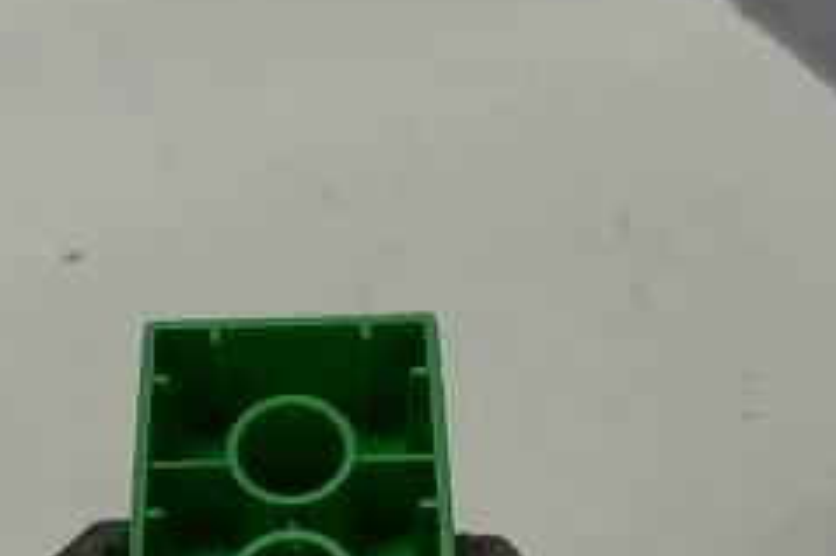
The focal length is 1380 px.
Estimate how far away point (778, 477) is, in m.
0.516
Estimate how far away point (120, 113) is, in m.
0.585
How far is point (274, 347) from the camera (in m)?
0.151
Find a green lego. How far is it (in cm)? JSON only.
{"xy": [288, 526], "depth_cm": 14.0}
